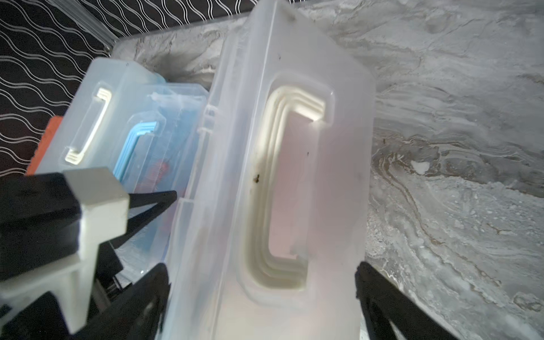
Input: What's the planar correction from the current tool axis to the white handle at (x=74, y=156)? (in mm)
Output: left 321 mm; down 40 mm
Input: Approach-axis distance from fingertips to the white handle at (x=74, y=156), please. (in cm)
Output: approx. 22.8 cm
